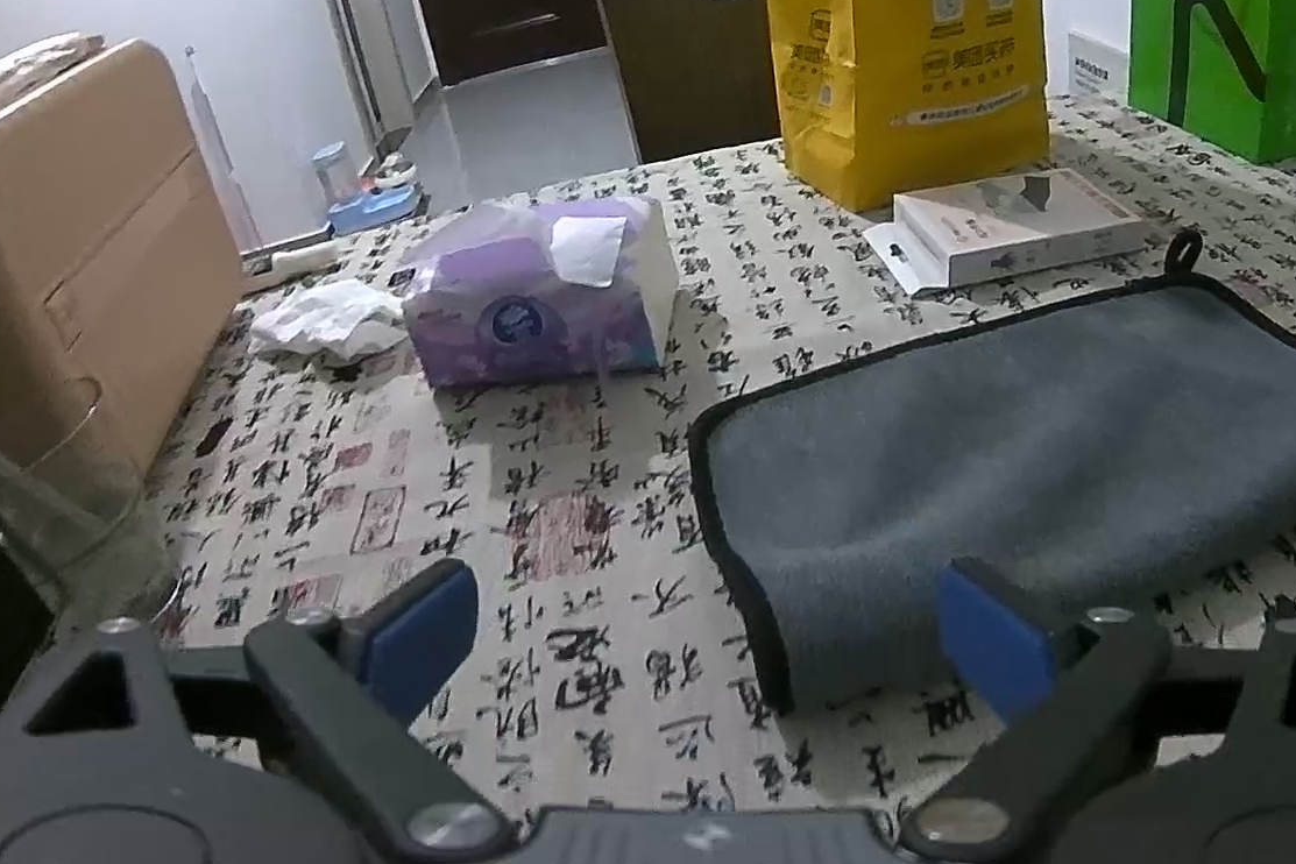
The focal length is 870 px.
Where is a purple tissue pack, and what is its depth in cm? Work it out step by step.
Pixel: (551, 289)
Opposite edges: (528, 208), (540, 379)
Size in pixels = sqrt((540 - 528)**2 + (379 - 208)**2) = 171 px
Physical size ~ 9.1 cm
Distance from the camera = focal length * physical size / size in pixels = 870 * 9.1 / 171 = 46.3 cm
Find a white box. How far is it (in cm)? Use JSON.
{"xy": [1010, 225], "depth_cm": 48.7}
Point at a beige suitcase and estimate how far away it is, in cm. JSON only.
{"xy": [47, 252], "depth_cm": 35.9}
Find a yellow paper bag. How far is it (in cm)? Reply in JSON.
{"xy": [906, 26], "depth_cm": 50.5}
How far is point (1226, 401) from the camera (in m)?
0.329
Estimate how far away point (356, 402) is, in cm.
48.4
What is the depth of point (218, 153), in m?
2.482
